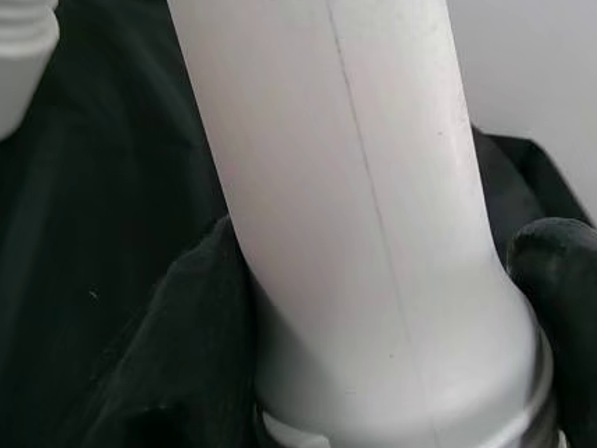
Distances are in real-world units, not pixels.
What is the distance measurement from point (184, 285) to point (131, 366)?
1.3 cm

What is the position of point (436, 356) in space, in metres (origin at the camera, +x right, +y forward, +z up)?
(0.017, 0.071, -0.017)

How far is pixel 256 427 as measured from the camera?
0.266 ft

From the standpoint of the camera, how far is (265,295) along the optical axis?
0.258ft

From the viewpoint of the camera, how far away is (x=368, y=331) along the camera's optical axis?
0.072 metres

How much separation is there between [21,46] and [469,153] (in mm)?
112

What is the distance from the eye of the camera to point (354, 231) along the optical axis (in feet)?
0.228

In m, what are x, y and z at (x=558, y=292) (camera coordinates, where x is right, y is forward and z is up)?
(0.034, 0.071, -0.009)

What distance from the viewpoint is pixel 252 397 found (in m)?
0.081

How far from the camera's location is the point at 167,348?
64mm

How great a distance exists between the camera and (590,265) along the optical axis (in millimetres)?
67

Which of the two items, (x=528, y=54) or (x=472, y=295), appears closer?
(x=472, y=295)

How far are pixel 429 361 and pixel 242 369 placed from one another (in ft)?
0.080

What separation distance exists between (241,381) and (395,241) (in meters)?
0.027

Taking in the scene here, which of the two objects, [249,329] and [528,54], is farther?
[528,54]

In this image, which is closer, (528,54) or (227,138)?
(227,138)

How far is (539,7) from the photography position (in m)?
0.359

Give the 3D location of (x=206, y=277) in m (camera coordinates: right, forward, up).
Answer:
(-0.012, 0.074, -0.007)

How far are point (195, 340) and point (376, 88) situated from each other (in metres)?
0.036

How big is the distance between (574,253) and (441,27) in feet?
0.110

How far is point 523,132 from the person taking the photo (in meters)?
0.416
